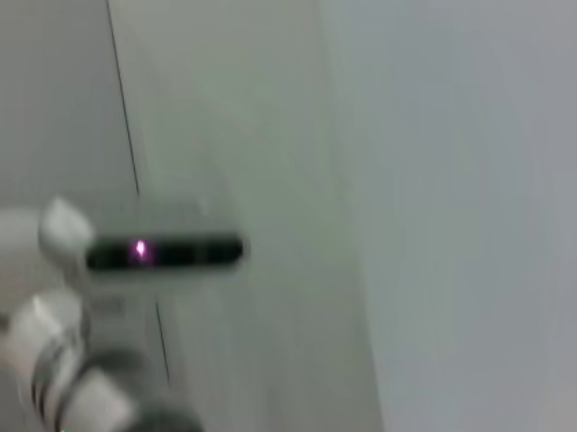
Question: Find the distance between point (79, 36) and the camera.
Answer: 1.98 meters

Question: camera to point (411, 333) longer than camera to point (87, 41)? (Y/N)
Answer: N

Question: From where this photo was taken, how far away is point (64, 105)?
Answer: 1.97 meters

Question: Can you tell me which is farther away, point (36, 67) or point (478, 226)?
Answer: point (36, 67)

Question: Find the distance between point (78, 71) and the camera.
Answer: 1.97 meters

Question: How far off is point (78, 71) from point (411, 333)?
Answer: 1.30 meters

